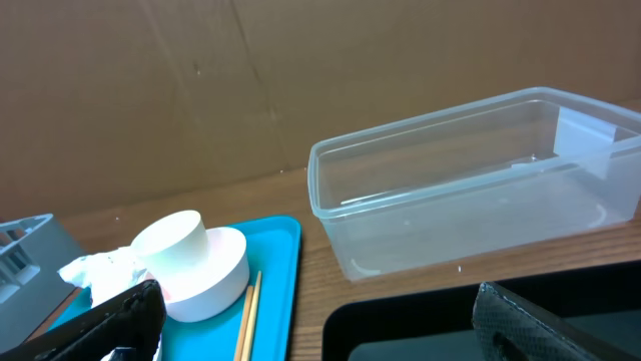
Question: To put the white cup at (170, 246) at the image centre by turning the camera, should the camera turn left or right?
A) right B) left
Answer: B) left

Question: If I pad the canvas so the white cup ends up centred, which side needs no padding, right or left?
A) left B) right
Answer: B) right

